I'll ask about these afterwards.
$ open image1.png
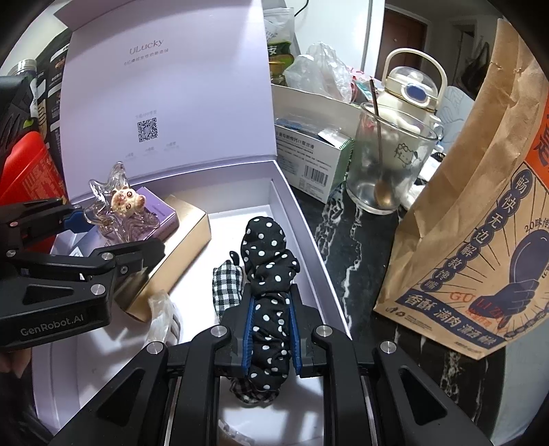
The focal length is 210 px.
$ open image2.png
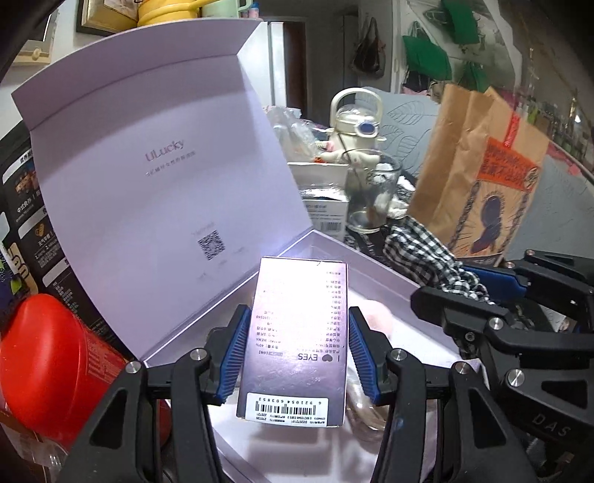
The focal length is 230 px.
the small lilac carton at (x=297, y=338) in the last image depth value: 10.5 cm
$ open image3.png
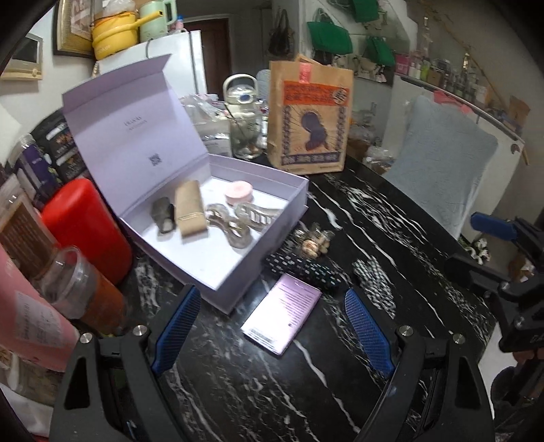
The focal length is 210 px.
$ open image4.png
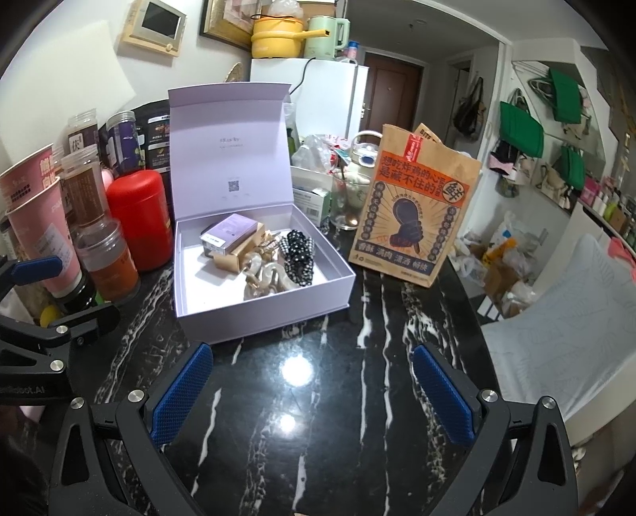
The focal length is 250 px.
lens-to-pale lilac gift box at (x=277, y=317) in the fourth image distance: 29.2 cm
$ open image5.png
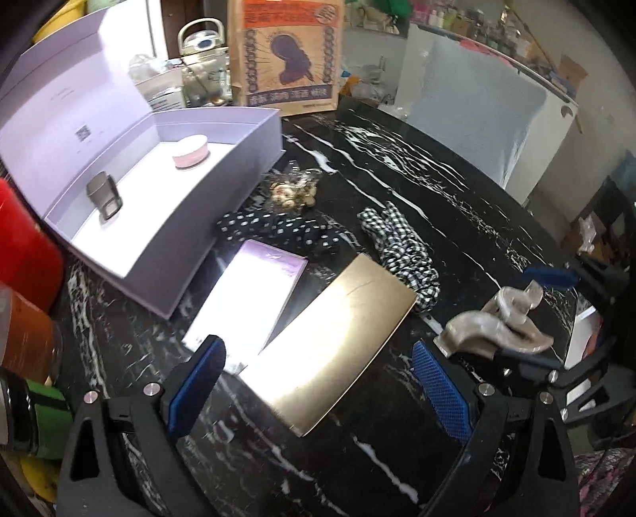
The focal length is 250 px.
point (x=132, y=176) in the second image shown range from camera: 13.3 cm
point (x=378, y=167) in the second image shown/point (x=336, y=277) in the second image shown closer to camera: point (x=336, y=277) in the second image shown
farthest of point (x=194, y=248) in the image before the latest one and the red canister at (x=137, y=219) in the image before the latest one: point (x=194, y=248) in the image before the latest one
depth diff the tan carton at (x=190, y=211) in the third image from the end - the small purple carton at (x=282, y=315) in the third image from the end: 8.2 cm
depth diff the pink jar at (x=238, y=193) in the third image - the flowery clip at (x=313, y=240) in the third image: 8.4 cm
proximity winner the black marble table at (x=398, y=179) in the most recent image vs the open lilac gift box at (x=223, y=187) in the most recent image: the open lilac gift box
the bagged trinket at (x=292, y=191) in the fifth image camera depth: 18.5 cm
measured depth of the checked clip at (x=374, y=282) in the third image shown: 22.6 cm
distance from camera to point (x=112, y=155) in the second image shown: 11.9 cm
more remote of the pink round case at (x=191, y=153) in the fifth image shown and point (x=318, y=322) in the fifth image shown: the pink round case at (x=191, y=153) in the fifth image shown
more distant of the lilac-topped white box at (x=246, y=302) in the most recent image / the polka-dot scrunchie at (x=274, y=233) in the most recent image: the polka-dot scrunchie
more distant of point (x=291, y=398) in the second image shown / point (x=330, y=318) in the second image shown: point (x=330, y=318) in the second image shown
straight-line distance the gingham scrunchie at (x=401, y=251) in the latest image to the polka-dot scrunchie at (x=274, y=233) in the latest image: 9.1 cm
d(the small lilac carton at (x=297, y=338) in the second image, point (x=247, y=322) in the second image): 2.6 cm
